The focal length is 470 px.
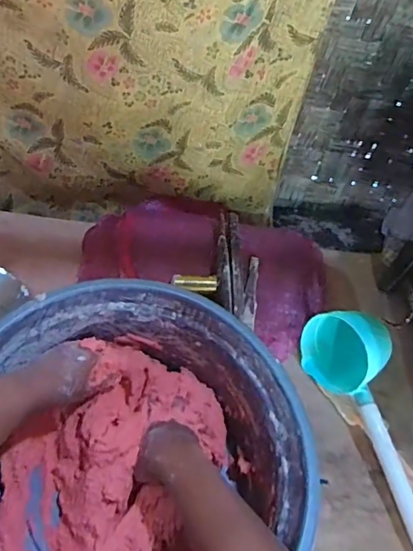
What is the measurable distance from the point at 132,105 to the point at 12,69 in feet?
0.67

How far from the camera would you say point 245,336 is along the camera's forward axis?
647mm

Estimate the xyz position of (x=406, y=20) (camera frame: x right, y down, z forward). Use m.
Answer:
(0.343, -0.442, 0.809)

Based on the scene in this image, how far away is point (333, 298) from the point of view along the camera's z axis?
3.013ft

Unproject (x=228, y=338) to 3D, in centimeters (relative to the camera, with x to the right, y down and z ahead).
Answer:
(2.8, 8.3, 66.1)

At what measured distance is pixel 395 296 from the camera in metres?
0.94

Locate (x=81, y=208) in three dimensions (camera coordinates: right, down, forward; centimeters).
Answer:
(-27.7, -15.0, 101.4)

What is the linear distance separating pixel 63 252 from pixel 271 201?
46.6 centimetres

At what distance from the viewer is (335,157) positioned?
3.492 ft

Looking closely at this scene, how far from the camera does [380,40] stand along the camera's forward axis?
83.8 cm

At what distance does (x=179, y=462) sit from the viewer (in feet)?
1.74

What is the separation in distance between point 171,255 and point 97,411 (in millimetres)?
352

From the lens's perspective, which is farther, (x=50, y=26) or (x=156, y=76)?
(x=156, y=76)

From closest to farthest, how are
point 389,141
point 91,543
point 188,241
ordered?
point 91,543
point 188,241
point 389,141

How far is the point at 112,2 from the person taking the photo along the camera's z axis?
647mm

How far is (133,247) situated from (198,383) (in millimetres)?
286

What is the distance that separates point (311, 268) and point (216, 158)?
0.905 ft

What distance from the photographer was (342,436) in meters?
0.77

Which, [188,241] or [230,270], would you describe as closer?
[230,270]

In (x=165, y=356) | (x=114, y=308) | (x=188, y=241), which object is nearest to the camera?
(x=114, y=308)

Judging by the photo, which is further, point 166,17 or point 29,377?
point 166,17

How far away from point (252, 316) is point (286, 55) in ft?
1.47

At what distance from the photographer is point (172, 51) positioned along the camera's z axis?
71.4 cm
